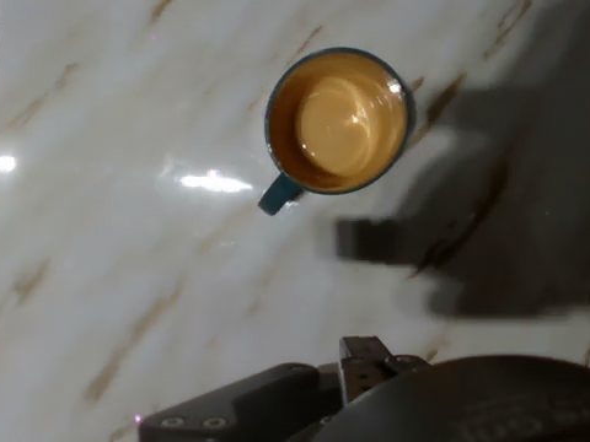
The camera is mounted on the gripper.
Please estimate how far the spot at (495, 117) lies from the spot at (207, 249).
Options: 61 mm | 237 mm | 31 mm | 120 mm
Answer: 237 mm
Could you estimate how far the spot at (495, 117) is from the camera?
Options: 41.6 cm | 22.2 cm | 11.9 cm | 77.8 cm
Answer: 41.6 cm
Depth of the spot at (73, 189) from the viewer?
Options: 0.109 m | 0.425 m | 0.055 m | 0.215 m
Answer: 0.425 m
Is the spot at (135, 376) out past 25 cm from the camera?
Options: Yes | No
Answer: Yes
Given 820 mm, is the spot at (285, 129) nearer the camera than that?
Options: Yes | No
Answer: Yes
